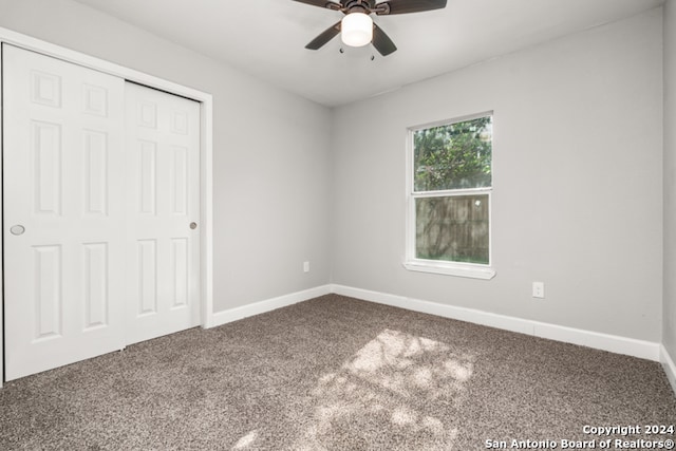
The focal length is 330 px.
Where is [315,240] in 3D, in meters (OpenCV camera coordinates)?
(-0.29, 0.19, 4.14)

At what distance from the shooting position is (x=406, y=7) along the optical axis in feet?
6.23

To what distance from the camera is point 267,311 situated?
11.5 feet

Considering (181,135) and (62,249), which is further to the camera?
(181,135)

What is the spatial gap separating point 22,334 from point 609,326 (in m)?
4.06

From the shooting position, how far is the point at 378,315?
3.35 metres

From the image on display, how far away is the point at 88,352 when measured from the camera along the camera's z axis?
233cm

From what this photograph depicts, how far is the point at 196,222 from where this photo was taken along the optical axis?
3006 mm

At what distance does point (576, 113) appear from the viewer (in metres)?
2.56

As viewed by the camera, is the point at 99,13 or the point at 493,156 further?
the point at 493,156

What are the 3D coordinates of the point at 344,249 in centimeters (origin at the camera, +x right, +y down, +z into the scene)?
(9, 31, 421)

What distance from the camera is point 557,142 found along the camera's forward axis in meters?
2.65

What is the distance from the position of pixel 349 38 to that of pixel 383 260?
245 centimetres

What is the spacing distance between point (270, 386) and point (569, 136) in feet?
9.40

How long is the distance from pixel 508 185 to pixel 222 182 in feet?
8.65

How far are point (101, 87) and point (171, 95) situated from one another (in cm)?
53

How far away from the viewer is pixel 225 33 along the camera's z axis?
8.48ft

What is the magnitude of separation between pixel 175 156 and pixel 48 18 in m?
1.14

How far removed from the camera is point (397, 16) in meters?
2.33

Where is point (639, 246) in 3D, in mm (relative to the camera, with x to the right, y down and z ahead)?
(2163, 151, 2338)

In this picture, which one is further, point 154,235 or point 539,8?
point 154,235
